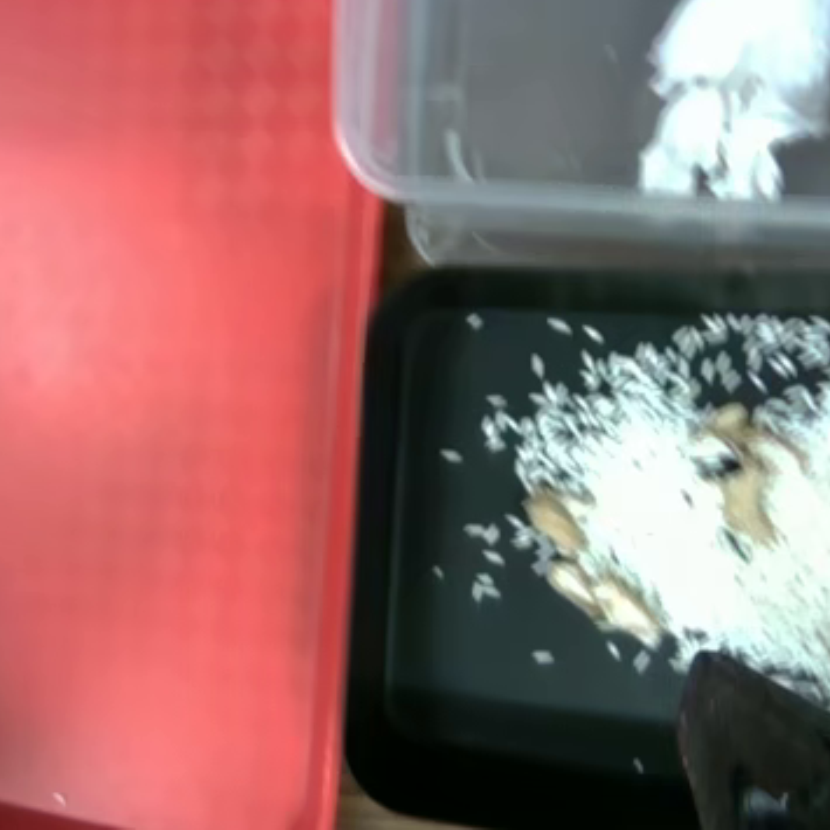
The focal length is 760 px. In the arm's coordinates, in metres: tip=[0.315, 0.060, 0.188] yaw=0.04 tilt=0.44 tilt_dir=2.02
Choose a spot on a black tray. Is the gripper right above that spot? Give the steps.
Black tray: at (496, 739)
Going straight down, the gripper lands at: (414, 486)
Gap right in the image ≈ 0.031 m
Gap up in the image ≈ -0.095 m
Image right, in the arm's axes = (cos(yaw), sin(yaw)) = (cos(0.04), sin(0.04)) = (0.999, 0.040)
Image up, in the arm's axes = (-sin(yaw), cos(yaw)) = (-0.040, 0.999)
Move = gap right × image right + gap up × image up = 0.031 × (0.999, 0.040) + (-0.095) × (-0.040, 0.999) = (0.035, -0.094) m
Goal = tip + move = (0.315, 0.060) + (0.035, -0.094) = (0.350, -0.034) m
Distance to move = √(0.035² + (-0.094)²) = 0.100 m
Lined up (within 0.02 m)? 0.100 ≥ 0.02, so no
